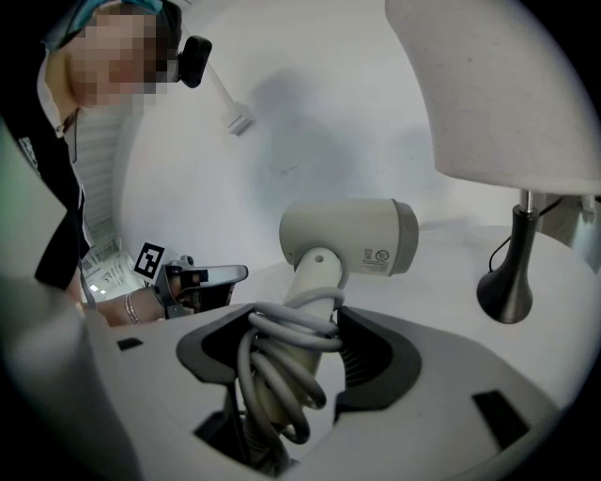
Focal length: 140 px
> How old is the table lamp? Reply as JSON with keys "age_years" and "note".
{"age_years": null, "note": "can't tell the lamp's age from a photo"}
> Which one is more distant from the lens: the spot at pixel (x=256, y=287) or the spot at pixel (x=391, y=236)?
the spot at pixel (x=256, y=287)
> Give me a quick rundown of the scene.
A gripper is holding a pale hair dryer by its handle, with the grey cord wrapped around it, over a white surface. A table lamp with a pale shade stands on the right. On the left there's a person with a blurred face wearing head-mounted gear, plus a black and white square marker near their hand.
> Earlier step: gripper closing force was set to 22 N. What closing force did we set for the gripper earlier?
22 N
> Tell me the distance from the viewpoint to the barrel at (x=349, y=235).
4.4 in
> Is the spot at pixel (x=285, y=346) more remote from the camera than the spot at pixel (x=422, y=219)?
no
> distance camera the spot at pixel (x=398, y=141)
12.5 in
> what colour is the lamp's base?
The lamp's base is dark, close to black.
